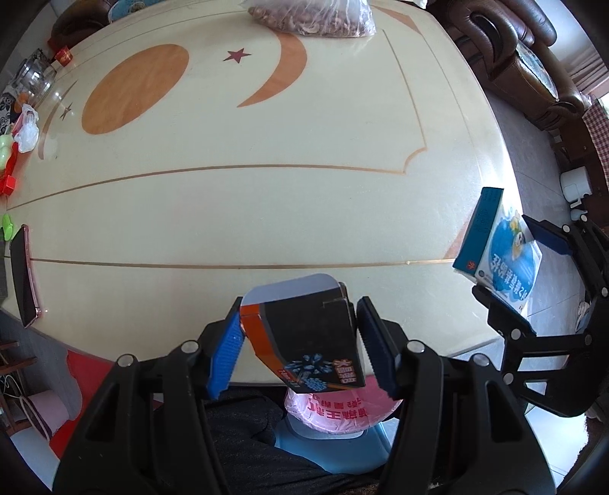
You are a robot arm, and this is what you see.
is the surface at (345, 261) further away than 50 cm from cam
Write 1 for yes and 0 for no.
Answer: 0
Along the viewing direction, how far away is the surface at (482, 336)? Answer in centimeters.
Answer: about 22.9 cm
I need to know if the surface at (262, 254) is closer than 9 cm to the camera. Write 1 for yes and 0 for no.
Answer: 0
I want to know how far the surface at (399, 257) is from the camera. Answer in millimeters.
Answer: about 227 mm
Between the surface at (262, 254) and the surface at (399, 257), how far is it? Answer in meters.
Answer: about 0.137 m
